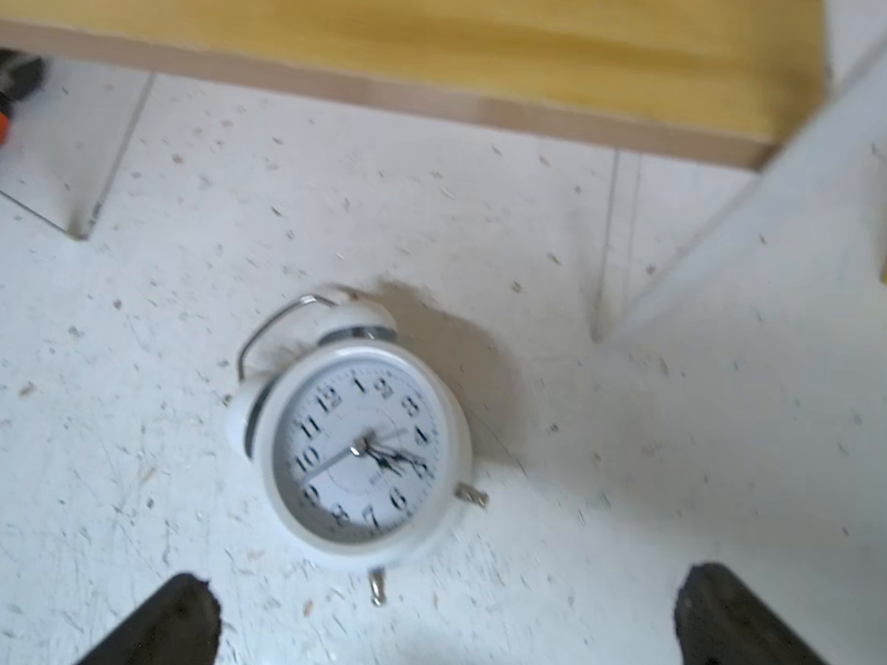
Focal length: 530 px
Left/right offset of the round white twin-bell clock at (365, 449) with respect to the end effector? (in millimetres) left 30 millimetres
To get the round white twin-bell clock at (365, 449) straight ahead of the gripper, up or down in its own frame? down
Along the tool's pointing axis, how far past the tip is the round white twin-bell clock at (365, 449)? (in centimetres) 10.0 centimetres
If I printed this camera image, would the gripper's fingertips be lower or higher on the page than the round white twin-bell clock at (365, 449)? lower
